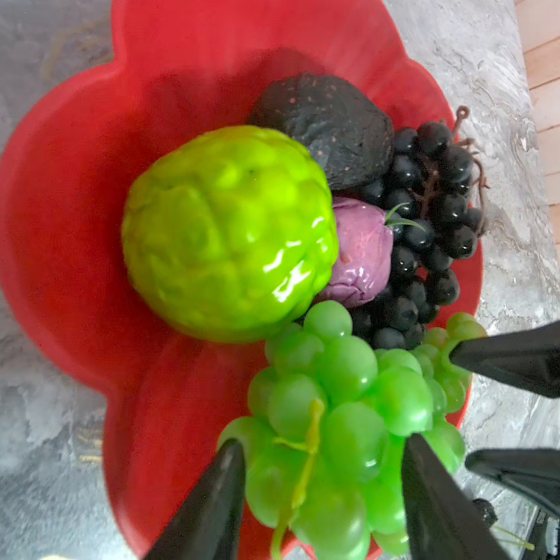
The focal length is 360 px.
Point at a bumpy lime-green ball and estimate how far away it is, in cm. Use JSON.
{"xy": [226, 233], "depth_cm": 9.8}
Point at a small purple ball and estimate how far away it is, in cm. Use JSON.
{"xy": [361, 249], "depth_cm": 16.2}
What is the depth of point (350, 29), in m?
0.189
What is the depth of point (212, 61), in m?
0.134
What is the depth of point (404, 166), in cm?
20.4
